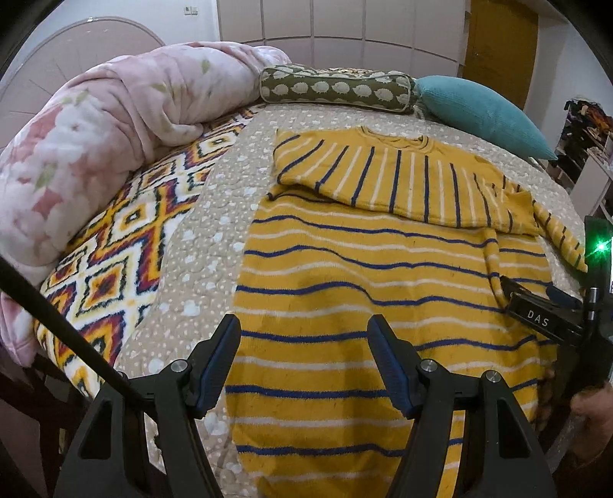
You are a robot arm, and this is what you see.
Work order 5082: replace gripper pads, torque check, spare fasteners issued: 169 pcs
The patterned blanket located at (127, 249) from the olive bolster located at (337, 90), distance?
roughly 56.9 centimetres
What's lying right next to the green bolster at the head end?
A teal pillow is lying next to it.
When you look at this picture and think about how far things are from the camera, which would you say is nearer, the olive bolster located at (337, 90) or the patterned blanket located at (127, 249)?
the patterned blanket
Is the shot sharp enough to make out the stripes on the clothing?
Yes, the stripes are clearly visible.
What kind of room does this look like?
It looks like a bedroom, with the camera facing a bed.
How far from the camera would you say the surface at (379, 125) is?
roughly 44.9 centimetres
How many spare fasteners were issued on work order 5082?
169 pcs of spare fasteners were issued.
Depth reading at the yellow sweater located at (368, 268)?
roughly 21.4 centimetres
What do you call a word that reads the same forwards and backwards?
A palindrome
